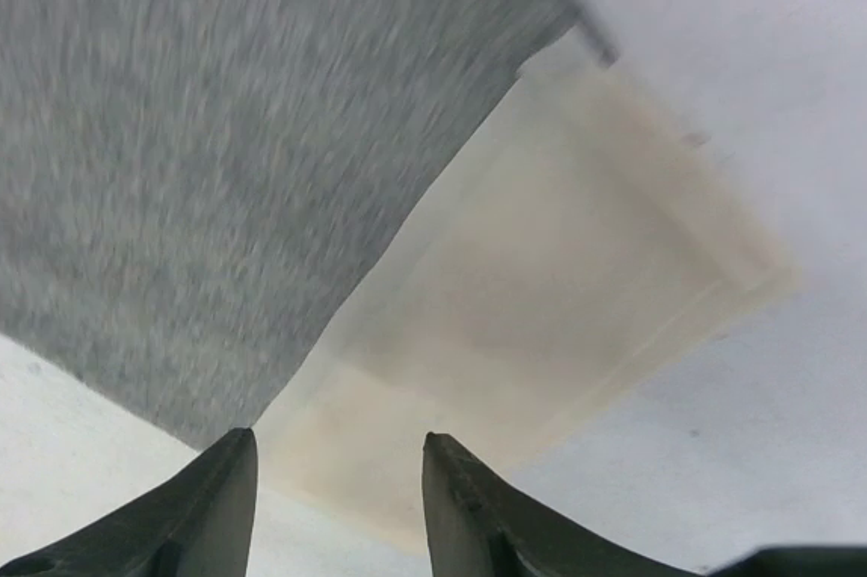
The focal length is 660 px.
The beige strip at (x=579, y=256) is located 0.076 m from the end effector's fingertips.
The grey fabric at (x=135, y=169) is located 0.083 m from the end effector's fingertips.
